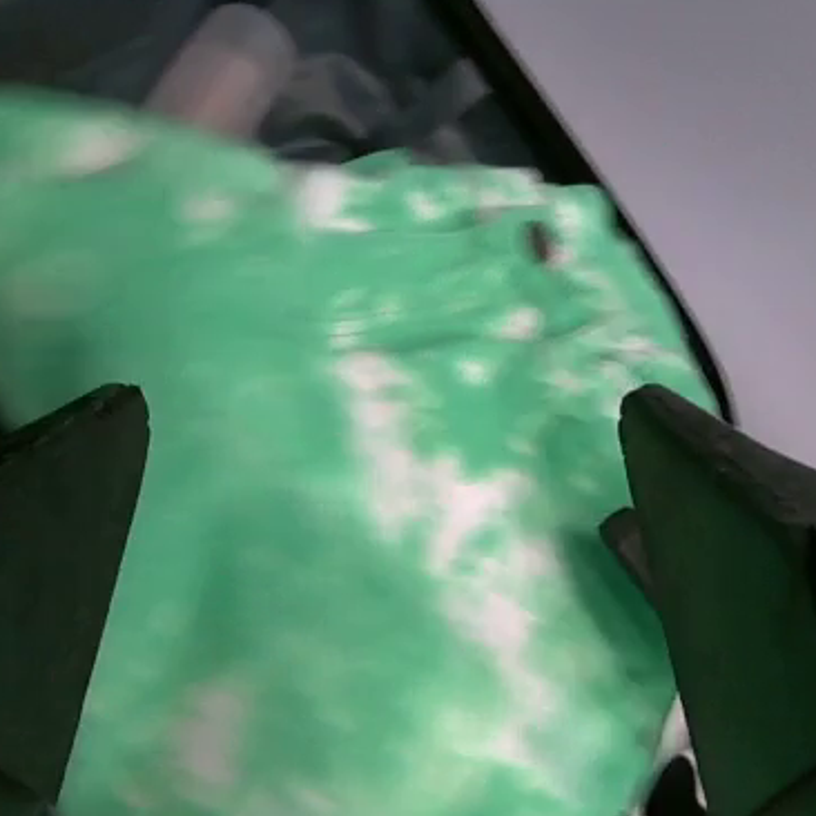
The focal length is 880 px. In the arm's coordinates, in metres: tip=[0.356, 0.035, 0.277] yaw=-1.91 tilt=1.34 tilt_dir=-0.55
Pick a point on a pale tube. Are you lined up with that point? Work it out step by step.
Pale tube: at (217, 68)
Where the gripper would land if lowered straight down: (35, 512)
Error right in the image ~ 0.068 m
Error up in the image ~ 0.225 m
Image right, in the arm's axes = (cos(yaw), sin(yaw)) = (cos(-1.91), sin(-1.91)) = (-0.333, -0.943)
Image up, in the arm's axes = (-sin(yaw), cos(yaw)) = (0.943, -0.333)
Move = error right * image right + error up * image up = 0.068 * (-0.333, -0.943) + 0.225 * (0.943, -0.333) = (0.190, -0.139) m
New position = tip + move = (0.356, 0.035) + (0.190, -0.139) = (0.546, -0.104) m
Distance to move = sqrt(0.190**2 + (-0.139)**2) = 0.235 m
Lined up (within 0.02 m)? 0.235 >= 0.02, so no
